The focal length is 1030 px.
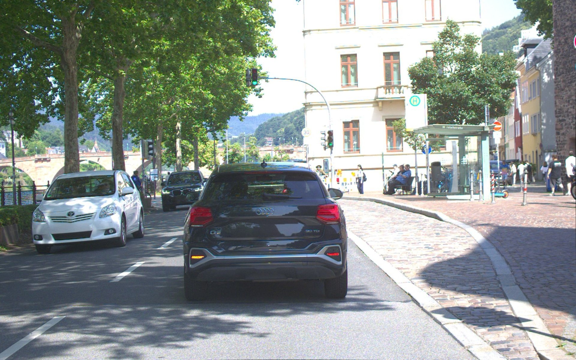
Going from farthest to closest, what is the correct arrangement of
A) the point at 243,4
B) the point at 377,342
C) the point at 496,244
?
the point at 243,4 → the point at 496,244 → the point at 377,342

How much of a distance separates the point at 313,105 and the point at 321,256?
55.3 meters

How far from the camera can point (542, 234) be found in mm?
18278

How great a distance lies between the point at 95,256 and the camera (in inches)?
725

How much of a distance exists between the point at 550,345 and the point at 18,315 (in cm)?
563

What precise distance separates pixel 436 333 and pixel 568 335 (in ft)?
3.78

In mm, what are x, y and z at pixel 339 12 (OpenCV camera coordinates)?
(3346, -10268, 64911)

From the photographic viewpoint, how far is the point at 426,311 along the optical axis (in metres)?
10.4

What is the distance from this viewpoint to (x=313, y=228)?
408 inches

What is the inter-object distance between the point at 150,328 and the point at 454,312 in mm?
3001

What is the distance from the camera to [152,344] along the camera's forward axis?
8580mm

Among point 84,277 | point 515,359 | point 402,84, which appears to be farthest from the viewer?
point 402,84

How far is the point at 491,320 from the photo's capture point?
31.2ft

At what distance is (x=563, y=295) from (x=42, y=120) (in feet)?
118

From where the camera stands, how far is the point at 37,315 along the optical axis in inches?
424

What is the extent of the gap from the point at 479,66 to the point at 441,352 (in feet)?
104

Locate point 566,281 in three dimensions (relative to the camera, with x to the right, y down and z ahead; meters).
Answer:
(3.19, 1.19, 11.72)

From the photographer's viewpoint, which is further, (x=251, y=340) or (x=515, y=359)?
(x=251, y=340)

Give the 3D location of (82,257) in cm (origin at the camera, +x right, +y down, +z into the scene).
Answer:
(-372, 146, 1874)

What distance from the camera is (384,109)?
64.5 metres

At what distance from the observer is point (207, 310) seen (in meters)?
10.6
